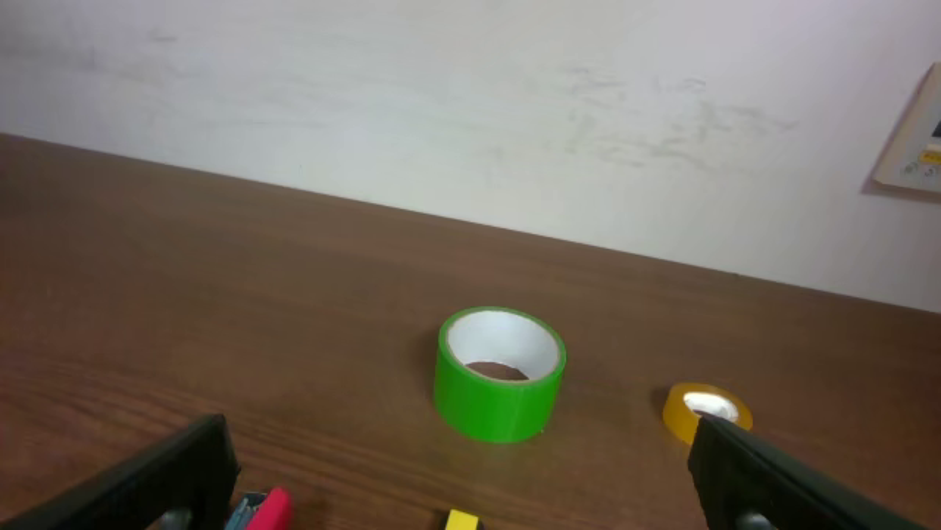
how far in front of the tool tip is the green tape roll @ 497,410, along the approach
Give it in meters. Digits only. 0.167
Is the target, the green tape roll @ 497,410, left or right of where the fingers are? right
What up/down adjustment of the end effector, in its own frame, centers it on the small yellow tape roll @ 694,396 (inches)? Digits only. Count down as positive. 6.7
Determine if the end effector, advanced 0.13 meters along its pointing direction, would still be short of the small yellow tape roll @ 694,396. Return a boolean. true
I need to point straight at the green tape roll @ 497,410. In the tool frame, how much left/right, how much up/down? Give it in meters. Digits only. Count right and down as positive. (0.019, 0.141)
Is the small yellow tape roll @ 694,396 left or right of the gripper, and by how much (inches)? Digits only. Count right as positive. 6.7
